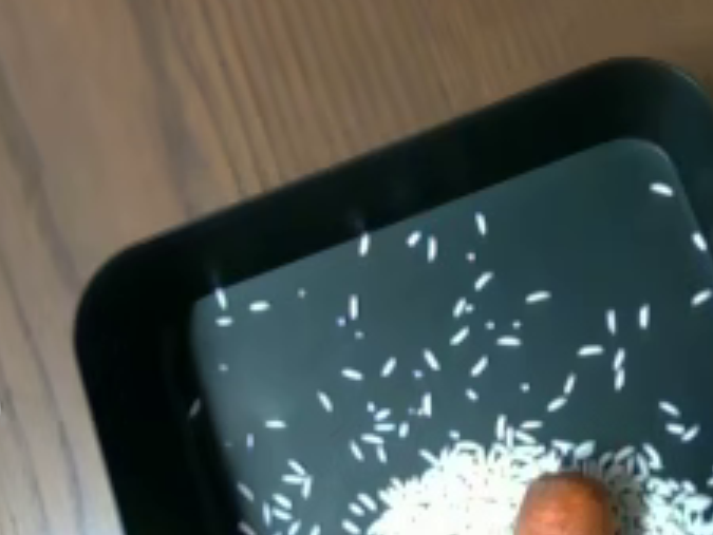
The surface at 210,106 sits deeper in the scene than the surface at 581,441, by 5.0 cm.
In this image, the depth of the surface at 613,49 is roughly 31.3 cm.
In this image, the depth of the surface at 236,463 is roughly 31.6 cm.
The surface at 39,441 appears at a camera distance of 33.7 cm.
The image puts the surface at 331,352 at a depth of 31.5 cm.
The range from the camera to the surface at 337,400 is 31.2 cm.
